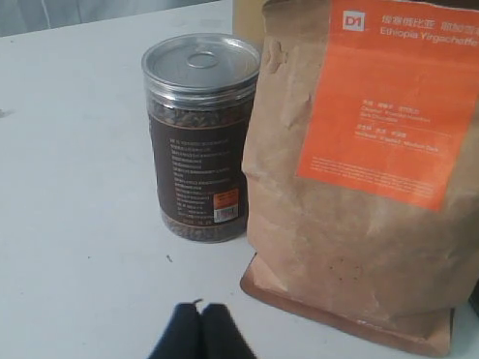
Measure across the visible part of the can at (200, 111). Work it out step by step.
True size ≈ 13.6 cm
Endpoints: (200, 33), (200, 241)
Size in the image = 241 − 33 = 208 px
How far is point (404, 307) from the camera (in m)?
0.243
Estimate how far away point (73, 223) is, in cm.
35.3
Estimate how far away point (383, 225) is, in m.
0.219
